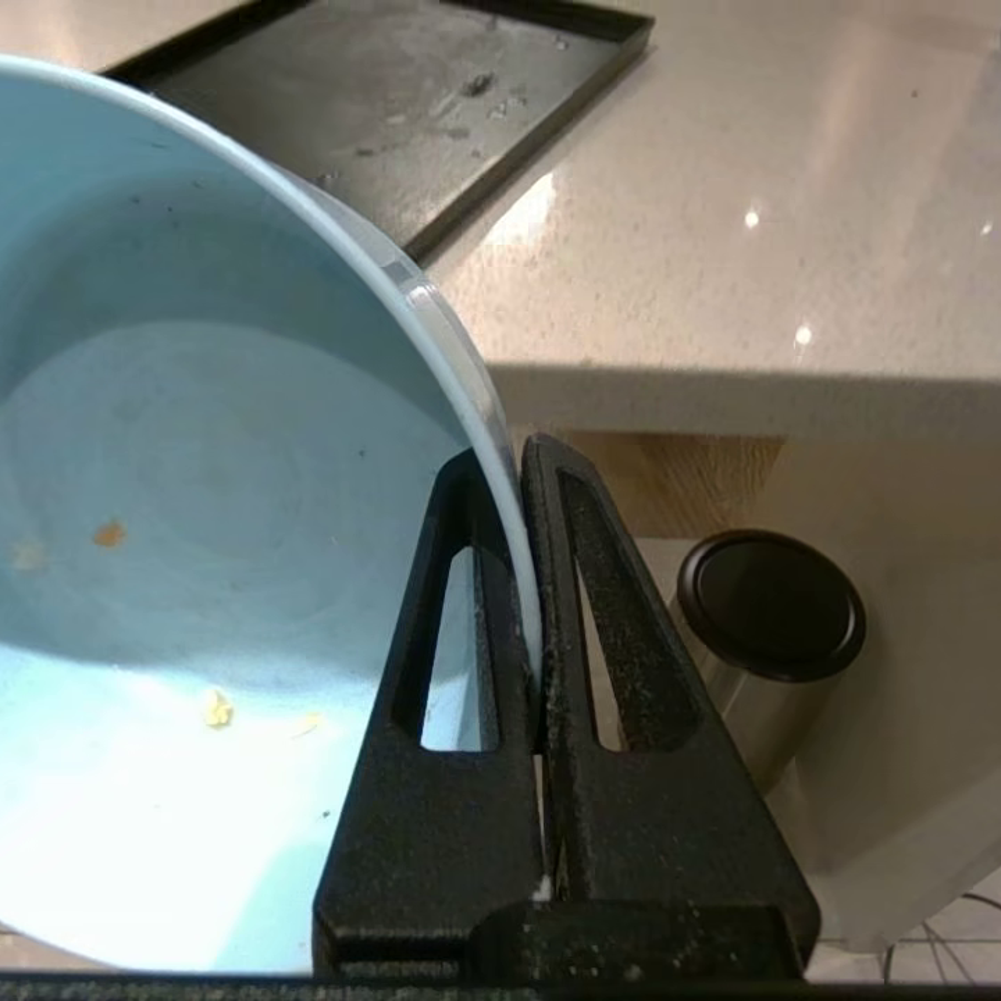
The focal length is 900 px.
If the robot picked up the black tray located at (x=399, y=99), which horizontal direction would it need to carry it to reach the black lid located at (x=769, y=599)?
right
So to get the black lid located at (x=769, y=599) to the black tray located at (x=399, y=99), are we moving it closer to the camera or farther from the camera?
closer
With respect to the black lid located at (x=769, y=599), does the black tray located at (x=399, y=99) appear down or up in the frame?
up
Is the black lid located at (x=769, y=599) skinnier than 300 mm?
Yep.
